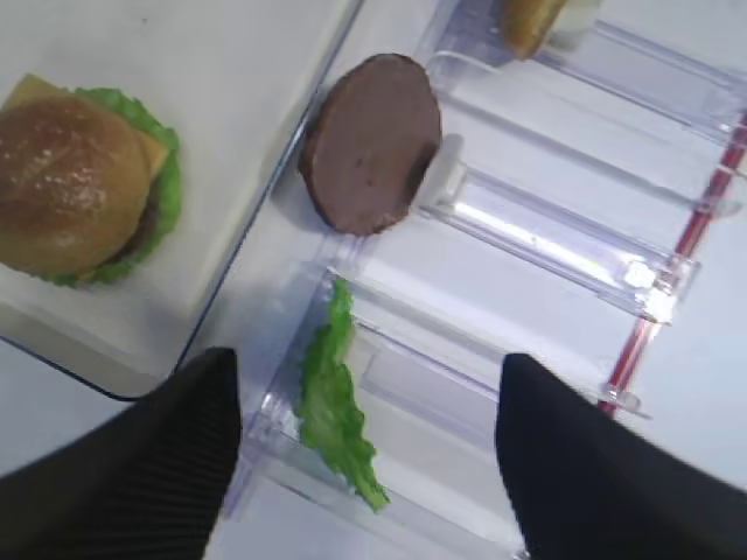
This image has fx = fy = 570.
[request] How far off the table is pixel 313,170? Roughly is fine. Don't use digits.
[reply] eight centimetres
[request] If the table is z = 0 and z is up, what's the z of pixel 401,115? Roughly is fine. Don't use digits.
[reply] five centimetres
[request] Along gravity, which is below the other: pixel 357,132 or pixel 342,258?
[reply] pixel 342,258
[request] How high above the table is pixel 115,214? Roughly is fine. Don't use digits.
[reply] seven centimetres
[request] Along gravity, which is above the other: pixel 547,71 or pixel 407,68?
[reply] pixel 407,68
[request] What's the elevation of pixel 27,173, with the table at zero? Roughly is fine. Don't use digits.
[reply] nine centimetres
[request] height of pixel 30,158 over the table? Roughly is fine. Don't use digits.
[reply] nine centimetres
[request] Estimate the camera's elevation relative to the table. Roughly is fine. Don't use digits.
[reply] thirty-three centimetres
